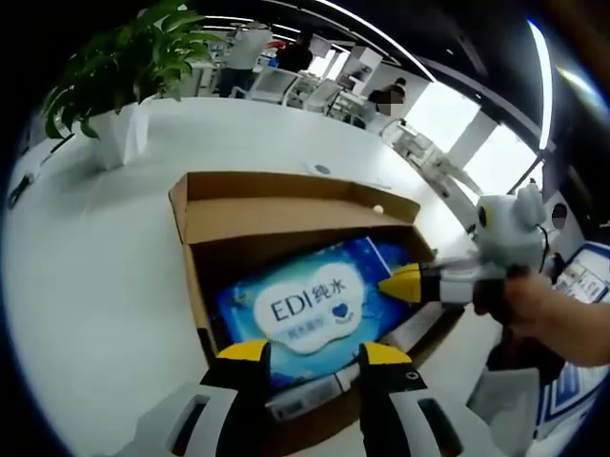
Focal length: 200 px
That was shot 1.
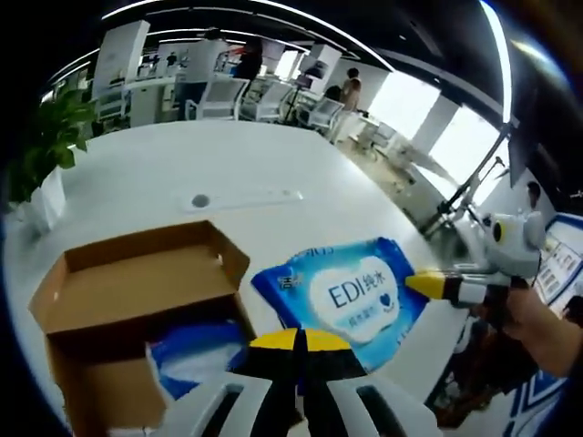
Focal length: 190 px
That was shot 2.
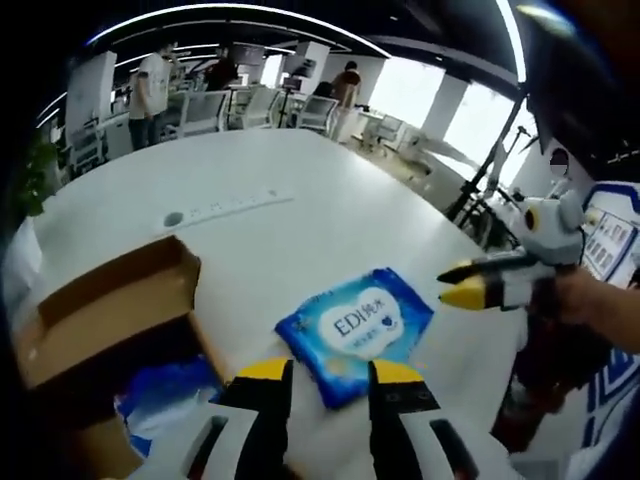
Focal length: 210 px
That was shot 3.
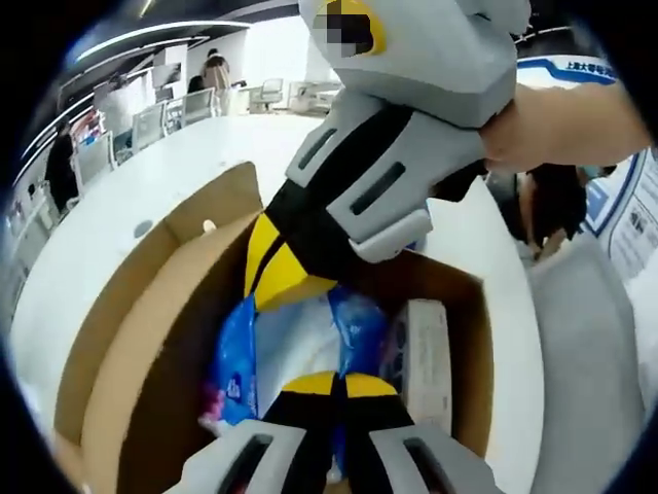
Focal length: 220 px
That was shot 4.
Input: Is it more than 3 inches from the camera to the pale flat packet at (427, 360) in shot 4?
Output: Yes
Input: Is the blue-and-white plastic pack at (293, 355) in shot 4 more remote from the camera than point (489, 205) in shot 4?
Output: No
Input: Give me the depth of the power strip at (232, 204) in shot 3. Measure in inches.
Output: Its depth is about 14.5 inches.
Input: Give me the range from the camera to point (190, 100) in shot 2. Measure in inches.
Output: About 55.2 inches from the camera.
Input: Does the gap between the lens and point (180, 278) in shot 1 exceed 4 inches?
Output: Yes
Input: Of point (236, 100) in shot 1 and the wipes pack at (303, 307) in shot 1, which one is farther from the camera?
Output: Point (236, 100) in shot 1 lies farther out.
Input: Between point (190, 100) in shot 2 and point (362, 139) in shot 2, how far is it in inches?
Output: Estimated: 147.0 inches.
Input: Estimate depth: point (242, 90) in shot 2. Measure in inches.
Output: It's roughly 58.9 inches from the lens.
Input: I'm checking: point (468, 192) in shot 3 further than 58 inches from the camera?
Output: No
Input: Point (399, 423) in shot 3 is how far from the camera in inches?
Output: Roughly 2.0 inches from the viewpoint.
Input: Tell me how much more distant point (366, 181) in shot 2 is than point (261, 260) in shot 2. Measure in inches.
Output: Approximately 16.7 inches.
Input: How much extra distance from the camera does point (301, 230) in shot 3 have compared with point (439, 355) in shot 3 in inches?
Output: That's about 4.1 inches.
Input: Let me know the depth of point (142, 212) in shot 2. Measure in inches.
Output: Close to 11.6 inches.
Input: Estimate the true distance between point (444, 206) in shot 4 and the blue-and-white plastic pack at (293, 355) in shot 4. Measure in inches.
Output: The distance is about 14.1 inches.
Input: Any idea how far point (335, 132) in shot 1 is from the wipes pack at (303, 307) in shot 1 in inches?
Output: Best guess: 30.3 inches.
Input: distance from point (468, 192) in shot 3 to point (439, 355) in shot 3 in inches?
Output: About 29.9 inches, straight-line.
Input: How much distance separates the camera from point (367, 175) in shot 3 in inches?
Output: Estimated at 25.5 inches.
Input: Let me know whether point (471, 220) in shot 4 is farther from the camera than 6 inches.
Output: Yes
